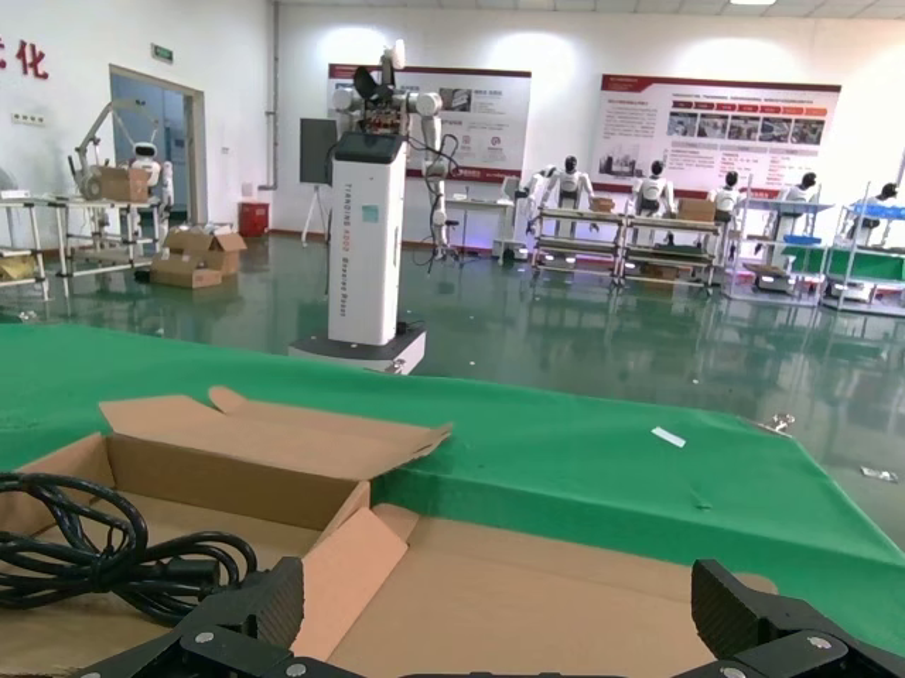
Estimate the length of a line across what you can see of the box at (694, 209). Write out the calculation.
Physical size ≈ 34.0 cm
Edge pixels: (680, 208), (715, 212)
Size in pixels = √((715 - 680)² + (212 - 208)²) = 35 px
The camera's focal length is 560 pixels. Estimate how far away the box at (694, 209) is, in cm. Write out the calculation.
Distance from the camera = focal length × physical size / size in pixels = 560 × 34.0 / 35 = 544.0 cm
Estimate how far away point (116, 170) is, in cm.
456.0
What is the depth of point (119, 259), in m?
4.917
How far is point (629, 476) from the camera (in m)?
0.568
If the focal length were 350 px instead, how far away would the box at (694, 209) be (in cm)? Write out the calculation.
Distance from the camera = focal length × physical size / size in pixels = 350 × 34.0 / 35 = 340.0 cm
